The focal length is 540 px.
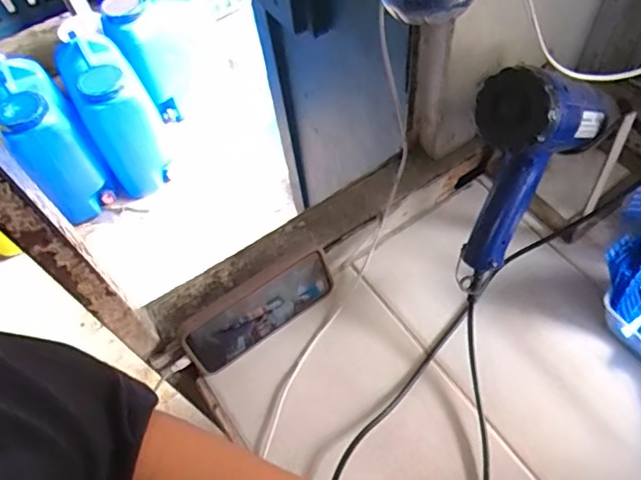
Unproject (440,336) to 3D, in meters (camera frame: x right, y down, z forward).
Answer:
(0.129, 0.103, 0.576)

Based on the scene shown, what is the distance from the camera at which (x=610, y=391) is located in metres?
0.54

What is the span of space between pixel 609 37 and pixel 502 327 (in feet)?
1.26

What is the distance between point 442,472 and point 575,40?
0.52 m

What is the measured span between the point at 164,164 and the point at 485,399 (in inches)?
54.89

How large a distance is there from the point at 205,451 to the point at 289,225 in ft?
0.96

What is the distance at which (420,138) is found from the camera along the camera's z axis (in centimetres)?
61.4

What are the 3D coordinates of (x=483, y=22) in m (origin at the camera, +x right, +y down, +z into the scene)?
(0.154, -0.205, 0.495)

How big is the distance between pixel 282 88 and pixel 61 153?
81.7cm

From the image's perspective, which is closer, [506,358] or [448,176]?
[506,358]

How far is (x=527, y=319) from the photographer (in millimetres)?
565

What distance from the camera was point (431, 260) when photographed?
2.067 feet

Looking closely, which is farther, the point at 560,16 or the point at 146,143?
the point at 146,143

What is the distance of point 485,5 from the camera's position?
1.562 feet

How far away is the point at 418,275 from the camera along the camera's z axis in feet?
2.03

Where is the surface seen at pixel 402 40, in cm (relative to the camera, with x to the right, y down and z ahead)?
(7.9, -19.2, 51.2)

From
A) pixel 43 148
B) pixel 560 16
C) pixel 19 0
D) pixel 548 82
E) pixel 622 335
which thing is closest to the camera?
pixel 548 82

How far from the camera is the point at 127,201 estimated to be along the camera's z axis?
1.76 meters

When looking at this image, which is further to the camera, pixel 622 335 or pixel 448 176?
pixel 448 176

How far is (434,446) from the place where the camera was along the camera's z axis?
52.1 centimetres

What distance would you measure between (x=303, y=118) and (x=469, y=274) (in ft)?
1.63

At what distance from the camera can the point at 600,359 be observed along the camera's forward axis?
549 mm

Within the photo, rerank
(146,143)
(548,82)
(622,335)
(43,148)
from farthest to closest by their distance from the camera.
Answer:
(146,143), (43,148), (622,335), (548,82)
